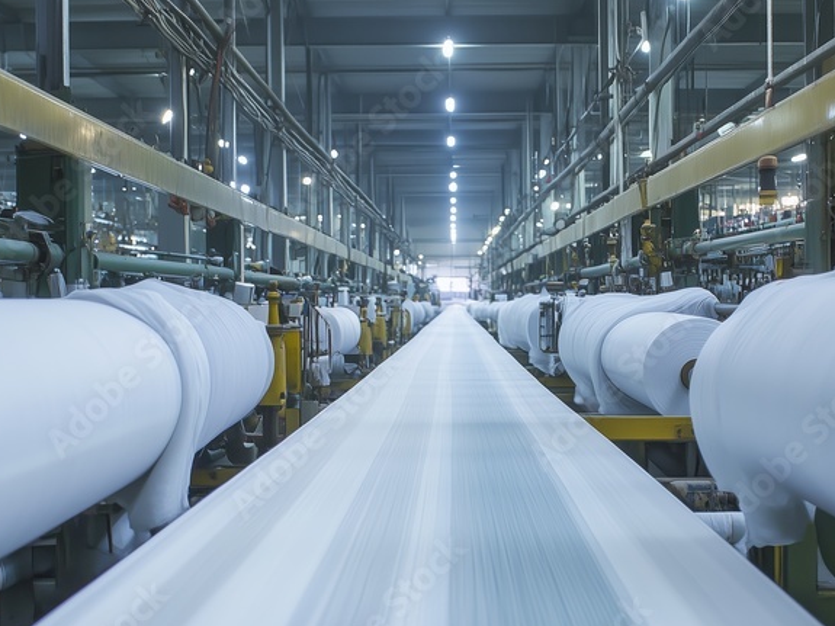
In camera coordinates, the white fabric roll at 205,381 has a depth of 2.46m.
As for pixel 51,170 and pixel 18,606, the farther away is pixel 51,170.
Pixel 66,185 is at a depth of 3.07m.
The image puts pixel 87,555 at a depth of 2.45m.
Measured in 3D, the distance from pixel 18,606 to the white fabric roll at 205,381 is 0.75m.
The vector from pixel 87,555 to pixel 66,185 has a length of 1.27m.
